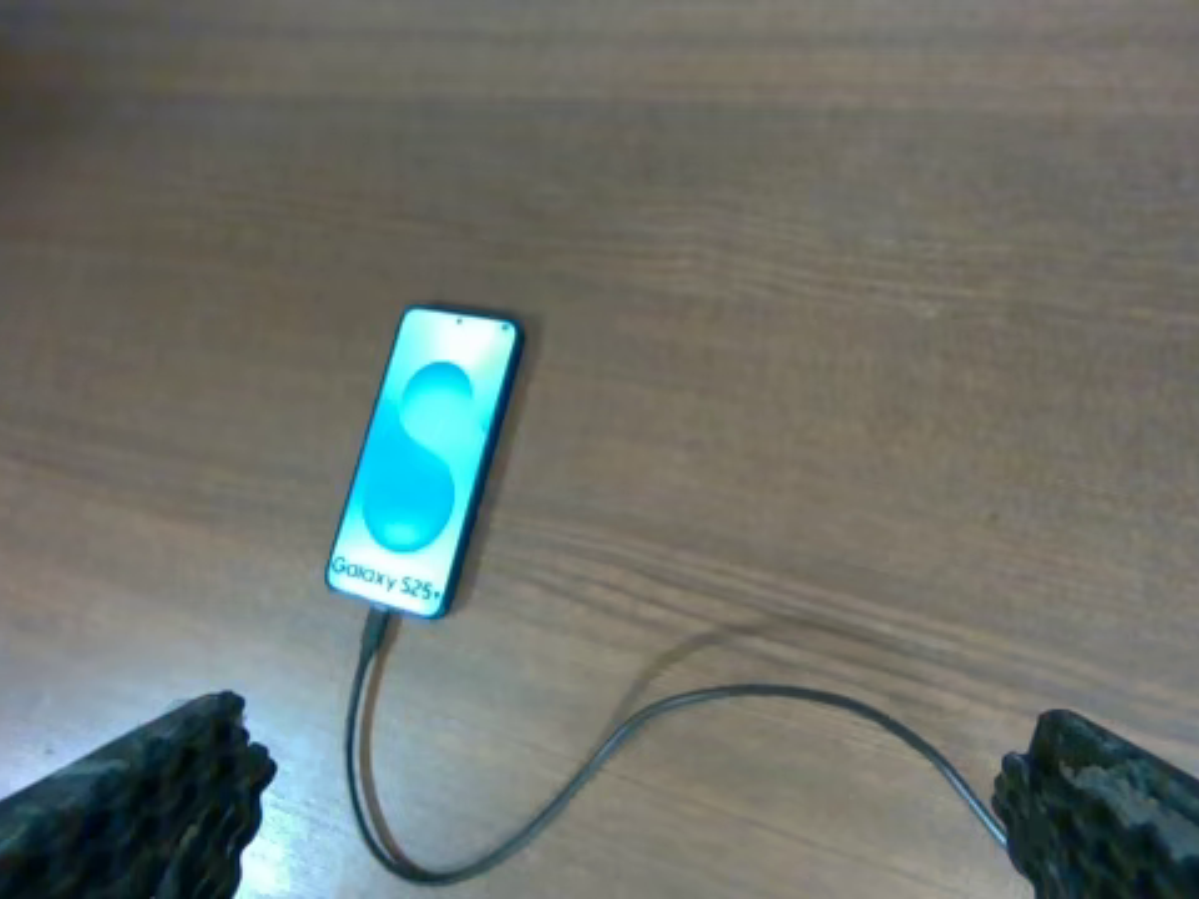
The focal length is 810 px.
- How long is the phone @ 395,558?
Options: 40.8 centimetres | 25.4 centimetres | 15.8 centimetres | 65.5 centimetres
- 15.8 centimetres
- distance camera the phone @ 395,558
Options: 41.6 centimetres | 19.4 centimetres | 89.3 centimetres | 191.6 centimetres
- 41.6 centimetres
